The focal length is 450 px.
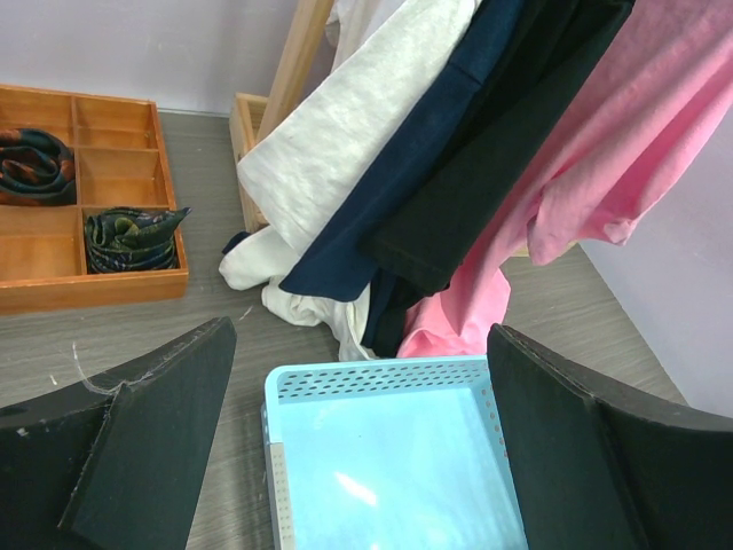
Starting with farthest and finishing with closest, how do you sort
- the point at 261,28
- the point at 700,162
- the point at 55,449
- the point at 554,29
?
the point at 700,162
the point at 261,28
the point at 554,29
the point at 55,449

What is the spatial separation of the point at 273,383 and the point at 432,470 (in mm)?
217

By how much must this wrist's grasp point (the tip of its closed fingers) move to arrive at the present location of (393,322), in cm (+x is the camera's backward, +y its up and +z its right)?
(-32.7, -3.1, 3.1)

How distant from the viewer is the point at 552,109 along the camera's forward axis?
0.230 metres

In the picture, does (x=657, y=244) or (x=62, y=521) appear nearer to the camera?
(x=62, y=521)

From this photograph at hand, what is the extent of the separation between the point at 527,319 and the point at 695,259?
342 millimetres

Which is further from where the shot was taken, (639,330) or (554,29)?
(639,330)

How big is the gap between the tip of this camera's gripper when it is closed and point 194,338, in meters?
0.053

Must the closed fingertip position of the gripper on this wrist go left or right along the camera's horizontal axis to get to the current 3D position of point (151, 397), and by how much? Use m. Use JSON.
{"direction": "left", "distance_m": 0.042}

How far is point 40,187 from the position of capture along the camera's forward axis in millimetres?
415

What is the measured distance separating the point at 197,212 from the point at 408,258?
347mm

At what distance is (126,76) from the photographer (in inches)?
22.46

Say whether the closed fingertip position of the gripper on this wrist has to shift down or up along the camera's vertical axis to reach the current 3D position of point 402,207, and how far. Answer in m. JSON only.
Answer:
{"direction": "up", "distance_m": 0.060}

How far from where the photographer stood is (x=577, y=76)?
21.8 centimetres

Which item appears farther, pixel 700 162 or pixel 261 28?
pixel 700 162

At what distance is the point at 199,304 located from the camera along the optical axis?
0.484 m

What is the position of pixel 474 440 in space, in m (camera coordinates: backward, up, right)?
(-0.526, -0.192, 0.127)

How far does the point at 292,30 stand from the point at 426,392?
0.422 meters

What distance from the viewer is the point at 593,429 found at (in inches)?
3.16

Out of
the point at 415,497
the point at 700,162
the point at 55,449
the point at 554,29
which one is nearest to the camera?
the point at 55,449

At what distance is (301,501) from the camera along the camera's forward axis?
1.363 ft

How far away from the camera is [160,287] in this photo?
44.8cm

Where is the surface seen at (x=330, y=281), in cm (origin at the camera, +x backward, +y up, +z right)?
(-33.5, -0.3, -2.7)

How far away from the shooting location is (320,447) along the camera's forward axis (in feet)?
1.476

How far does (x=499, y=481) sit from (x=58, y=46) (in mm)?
718

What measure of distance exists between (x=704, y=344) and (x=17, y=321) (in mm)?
973

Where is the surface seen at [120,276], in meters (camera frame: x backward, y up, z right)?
(-0.415, 0.001, -0.229)
